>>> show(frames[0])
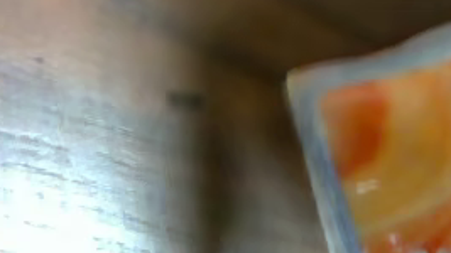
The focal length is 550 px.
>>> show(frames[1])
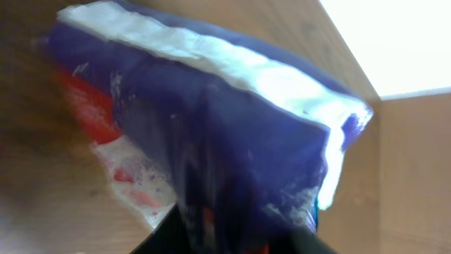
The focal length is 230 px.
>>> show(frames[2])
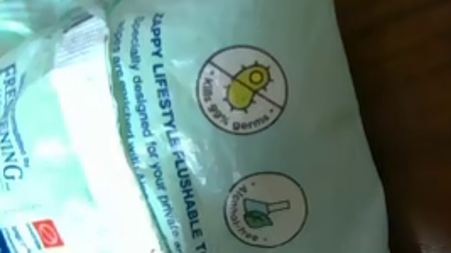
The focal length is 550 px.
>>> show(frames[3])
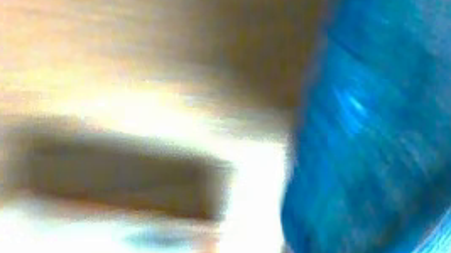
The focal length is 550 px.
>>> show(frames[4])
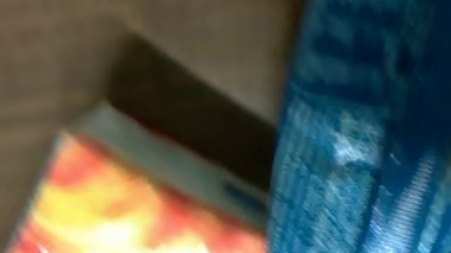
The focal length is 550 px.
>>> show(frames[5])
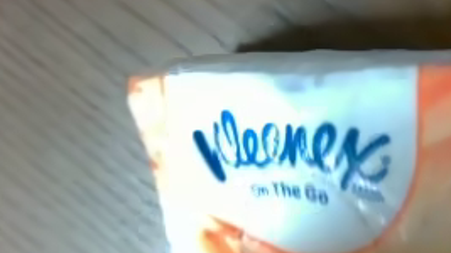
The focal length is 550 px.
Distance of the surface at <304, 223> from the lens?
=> 68 millimeters.
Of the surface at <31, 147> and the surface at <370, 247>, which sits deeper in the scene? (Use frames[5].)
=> The surface at <31, 147>.
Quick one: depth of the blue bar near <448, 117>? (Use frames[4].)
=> 89 millimeters.
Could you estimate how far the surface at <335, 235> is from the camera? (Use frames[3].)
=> 123 millimeters.
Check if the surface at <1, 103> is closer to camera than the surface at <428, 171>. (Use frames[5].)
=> No.
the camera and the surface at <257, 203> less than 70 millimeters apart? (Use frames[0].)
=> No.
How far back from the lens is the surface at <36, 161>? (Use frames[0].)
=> 105 millimeters.
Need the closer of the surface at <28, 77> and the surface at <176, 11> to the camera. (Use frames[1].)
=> The surface at <28, 77>.
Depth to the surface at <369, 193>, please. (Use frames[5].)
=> 64 millimeters.
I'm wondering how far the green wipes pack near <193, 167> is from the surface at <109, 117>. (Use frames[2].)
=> 15 millimeters.
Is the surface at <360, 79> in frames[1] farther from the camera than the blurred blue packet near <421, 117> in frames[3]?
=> Yes.
